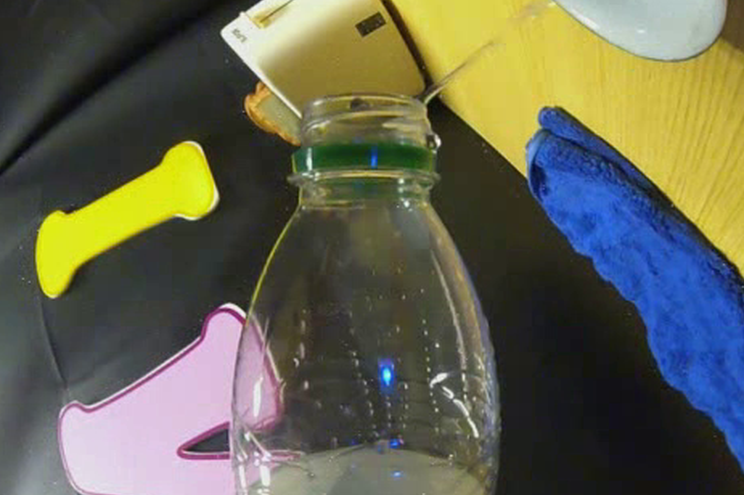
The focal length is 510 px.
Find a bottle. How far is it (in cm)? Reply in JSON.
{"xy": [362, 391], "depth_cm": 9.6}
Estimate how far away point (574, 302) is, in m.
0.413
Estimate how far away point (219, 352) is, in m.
0.474
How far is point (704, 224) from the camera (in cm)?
22.9
